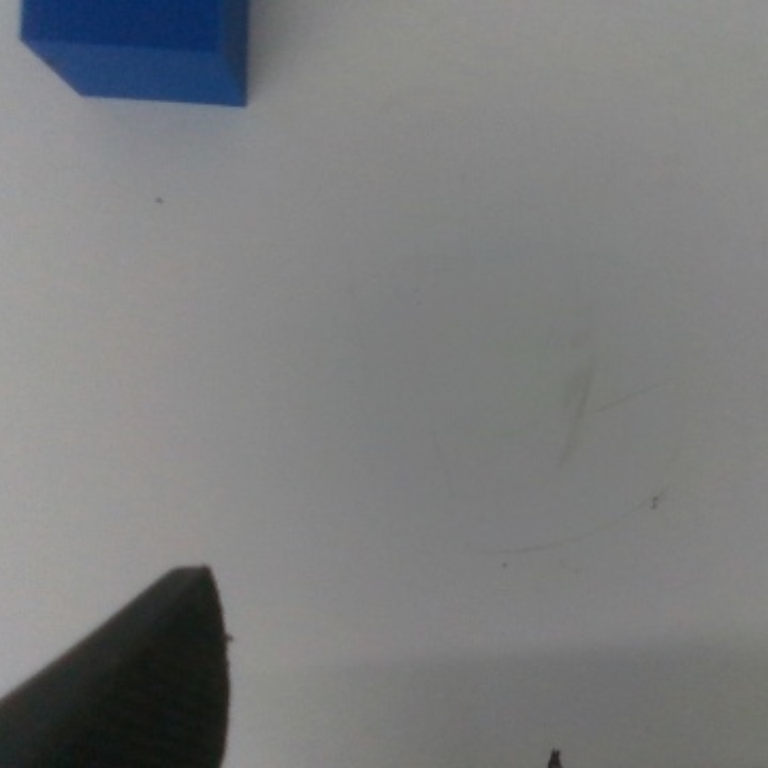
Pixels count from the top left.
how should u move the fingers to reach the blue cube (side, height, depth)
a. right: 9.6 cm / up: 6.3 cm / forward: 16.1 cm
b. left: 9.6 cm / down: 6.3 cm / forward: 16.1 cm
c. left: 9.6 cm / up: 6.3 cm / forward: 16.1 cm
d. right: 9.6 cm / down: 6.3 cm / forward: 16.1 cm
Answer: c
